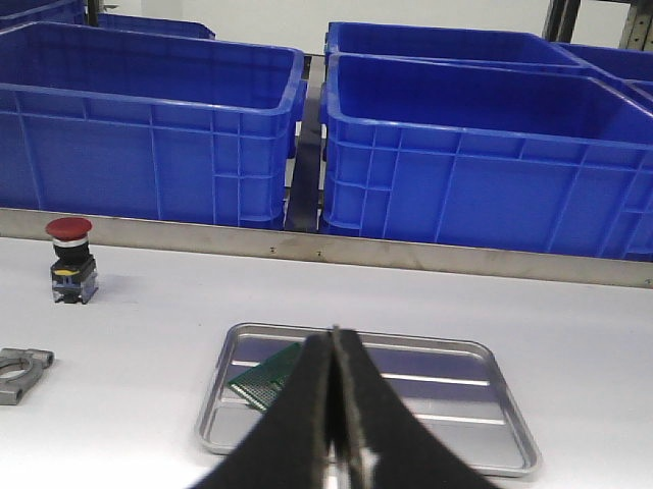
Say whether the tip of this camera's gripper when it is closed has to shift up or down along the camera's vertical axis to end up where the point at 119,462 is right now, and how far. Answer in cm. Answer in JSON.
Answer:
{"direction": "down", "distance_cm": 11.5}

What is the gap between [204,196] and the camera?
0.583 m

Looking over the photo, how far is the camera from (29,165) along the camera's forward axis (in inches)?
22.34

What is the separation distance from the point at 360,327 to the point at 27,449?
28.3cm

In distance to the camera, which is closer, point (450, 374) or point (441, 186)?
point (450, 374)

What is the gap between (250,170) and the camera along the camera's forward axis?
56.6cm

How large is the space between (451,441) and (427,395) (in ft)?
0.151

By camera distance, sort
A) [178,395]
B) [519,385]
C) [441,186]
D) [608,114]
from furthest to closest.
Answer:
1. [608,114]
2. [441,186]
3. [519,385]
4. [178,395]

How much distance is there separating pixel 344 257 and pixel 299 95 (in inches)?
8.22

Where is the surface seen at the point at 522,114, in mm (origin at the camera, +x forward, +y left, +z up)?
(822, -324, 193)

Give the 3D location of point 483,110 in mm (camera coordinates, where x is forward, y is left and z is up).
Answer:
(822, -260, 200)

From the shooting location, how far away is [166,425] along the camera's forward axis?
35.6 cm

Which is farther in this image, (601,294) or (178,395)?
(601,294)

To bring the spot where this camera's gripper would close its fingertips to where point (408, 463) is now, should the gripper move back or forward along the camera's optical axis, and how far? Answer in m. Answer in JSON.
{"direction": "back", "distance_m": 0.051}

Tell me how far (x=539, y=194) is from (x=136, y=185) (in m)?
0.458

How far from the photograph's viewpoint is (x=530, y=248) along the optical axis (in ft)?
1.998

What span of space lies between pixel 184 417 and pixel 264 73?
23.16 inches

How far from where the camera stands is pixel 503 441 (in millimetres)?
368

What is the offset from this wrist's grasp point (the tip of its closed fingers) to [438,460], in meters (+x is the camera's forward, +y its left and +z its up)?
(-0.050, -0.012, 0.002)

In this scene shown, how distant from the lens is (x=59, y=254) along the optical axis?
0.467 metres

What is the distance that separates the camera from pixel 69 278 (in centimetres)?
46.9

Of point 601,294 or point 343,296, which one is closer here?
point 343,296

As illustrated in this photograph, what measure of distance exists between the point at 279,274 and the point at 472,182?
24.2cm

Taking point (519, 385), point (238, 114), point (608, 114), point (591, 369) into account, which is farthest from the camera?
point (608, 114)

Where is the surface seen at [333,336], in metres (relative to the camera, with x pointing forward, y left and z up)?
(0.109, -0.002, -0.023)

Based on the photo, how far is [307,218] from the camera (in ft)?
2.064

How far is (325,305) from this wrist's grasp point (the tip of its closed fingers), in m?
0.405
